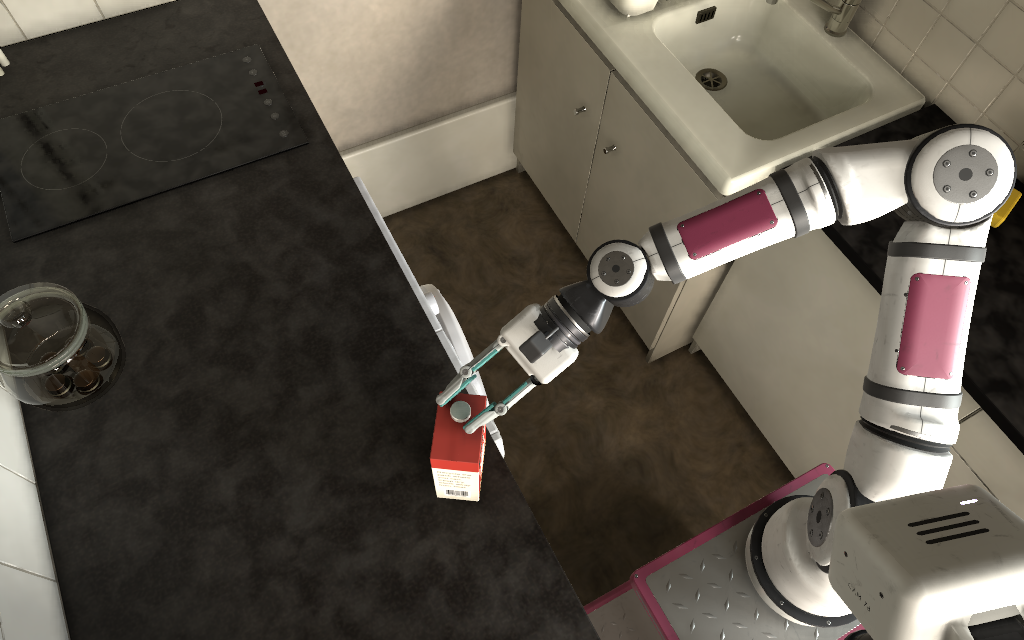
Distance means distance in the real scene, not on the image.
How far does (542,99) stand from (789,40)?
0.66m

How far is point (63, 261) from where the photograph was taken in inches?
45.95

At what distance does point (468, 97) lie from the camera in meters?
2.15

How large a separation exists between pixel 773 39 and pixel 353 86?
109.3 centimetres

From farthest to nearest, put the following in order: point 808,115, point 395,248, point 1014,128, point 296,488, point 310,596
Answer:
point 808,115 → point 1014,128 → point 395,248 → point 296,488 → point 310,596

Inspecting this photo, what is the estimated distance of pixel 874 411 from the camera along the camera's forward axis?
2.500 feet

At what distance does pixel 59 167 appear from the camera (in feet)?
4.12

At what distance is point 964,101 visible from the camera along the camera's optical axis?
1.49 meters

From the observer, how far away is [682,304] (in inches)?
73.34

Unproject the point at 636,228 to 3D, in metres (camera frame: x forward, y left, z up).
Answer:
(1.826, -0.321, 0.236)

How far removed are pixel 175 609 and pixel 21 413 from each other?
401mm

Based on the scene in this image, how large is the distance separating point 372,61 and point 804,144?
1104mm

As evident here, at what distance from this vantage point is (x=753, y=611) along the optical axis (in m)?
0.94

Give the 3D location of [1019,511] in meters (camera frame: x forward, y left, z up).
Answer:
(1.254, -0.899, -0.339)

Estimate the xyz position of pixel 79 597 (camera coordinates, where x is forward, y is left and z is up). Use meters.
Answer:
(0.917, 0.560, -0.359)

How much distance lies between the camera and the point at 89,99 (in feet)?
4.39

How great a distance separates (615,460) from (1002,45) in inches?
50.90

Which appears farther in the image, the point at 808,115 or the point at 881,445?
the point at 808,115

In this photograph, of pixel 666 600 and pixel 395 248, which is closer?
pixel 666 600

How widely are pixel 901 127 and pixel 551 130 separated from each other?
910mm

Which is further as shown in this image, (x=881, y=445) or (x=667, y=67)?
(x=667, y=67)

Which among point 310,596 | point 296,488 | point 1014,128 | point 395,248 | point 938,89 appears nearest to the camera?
point 310,596

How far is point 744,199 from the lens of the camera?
0.76 metres
